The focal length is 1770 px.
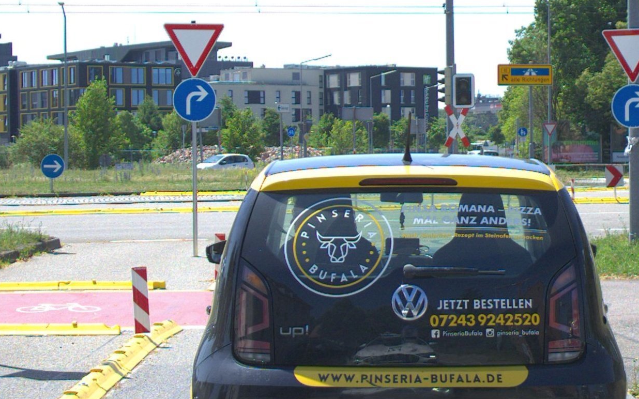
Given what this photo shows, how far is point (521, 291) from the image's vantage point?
612 cm

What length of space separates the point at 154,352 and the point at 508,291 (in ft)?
24.5

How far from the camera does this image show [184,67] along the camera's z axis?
24.6m

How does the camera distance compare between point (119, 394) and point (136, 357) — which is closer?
point (119, 394)

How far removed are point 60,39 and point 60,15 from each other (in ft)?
0.60

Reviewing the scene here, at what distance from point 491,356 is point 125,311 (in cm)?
1058

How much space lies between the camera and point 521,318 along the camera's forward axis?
6.12 meters

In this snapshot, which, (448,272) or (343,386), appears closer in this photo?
(343,386)

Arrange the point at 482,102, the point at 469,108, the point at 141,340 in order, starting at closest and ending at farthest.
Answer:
the point at 141,340
the point at 482,102
the point at 469,108

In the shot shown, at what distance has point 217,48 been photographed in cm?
2479

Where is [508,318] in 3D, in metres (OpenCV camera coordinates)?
(0.66, 0.41, 6.15)

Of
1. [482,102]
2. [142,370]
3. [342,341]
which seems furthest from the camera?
[482,102]

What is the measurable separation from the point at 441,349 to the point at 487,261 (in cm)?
75

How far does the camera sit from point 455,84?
51.6 meters

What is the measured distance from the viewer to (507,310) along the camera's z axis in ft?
20.3

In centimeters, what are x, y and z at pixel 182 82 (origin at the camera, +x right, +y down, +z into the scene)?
(-191, -162, 2476)

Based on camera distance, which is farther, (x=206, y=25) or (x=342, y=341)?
(x=206, y=25)

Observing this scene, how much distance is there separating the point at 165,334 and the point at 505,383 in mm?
7561

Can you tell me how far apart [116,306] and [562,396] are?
11.3 metres

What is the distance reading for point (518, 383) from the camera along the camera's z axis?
6117mm

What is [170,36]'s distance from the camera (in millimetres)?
24591

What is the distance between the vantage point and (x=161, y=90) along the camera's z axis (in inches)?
968

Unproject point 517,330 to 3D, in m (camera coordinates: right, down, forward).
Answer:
(0.68, 0.45, 6.06)
